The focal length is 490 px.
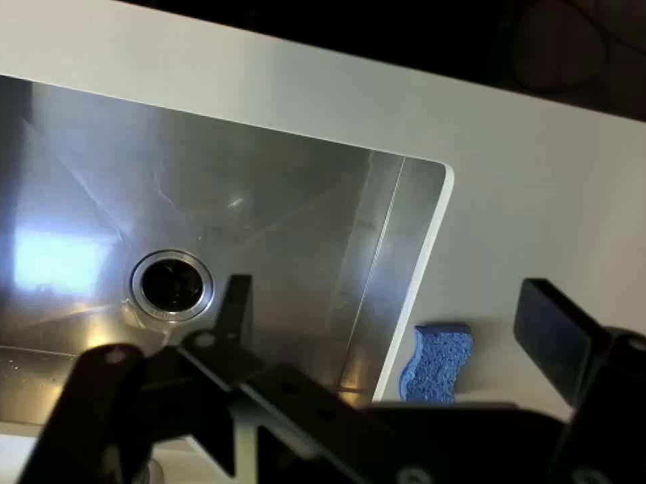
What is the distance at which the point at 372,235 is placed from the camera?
74.3 cm

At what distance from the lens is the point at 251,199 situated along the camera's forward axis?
27.75 inches

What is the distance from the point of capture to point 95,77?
449mm

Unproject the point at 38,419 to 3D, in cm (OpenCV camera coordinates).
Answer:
(-36.2, 22.6, 60.6)

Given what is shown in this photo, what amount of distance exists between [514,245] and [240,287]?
500 mm

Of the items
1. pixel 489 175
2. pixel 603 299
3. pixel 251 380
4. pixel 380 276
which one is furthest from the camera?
pixel 380 276

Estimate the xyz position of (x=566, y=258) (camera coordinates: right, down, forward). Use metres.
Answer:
(0.283, 0.019, 0.596)

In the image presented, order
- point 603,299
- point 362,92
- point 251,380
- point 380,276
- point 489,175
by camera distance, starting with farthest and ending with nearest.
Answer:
point 380,276, point 603,299, point 489,175, point 362,92, point 251,380

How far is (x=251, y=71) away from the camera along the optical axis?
0.466 meters

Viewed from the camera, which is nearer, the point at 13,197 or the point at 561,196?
the point at 561,196

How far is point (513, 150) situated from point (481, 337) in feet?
0.771

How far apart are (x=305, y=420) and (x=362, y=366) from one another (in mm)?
672

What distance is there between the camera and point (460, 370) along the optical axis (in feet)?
2.115

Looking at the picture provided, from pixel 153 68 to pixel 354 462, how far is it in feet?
1.501

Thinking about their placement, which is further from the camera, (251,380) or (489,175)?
(489,175)

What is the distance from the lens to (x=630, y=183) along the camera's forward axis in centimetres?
56.7

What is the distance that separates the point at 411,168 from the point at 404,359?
0.252 metres

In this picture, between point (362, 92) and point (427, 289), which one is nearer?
point (362, 92)

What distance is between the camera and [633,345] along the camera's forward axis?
120mm

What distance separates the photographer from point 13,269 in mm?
682

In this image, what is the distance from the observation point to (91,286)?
2.336 ft

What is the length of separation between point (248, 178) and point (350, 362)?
33.6cm

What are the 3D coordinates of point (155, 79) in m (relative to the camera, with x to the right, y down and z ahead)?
(-0.158, -0.153, 0.457)
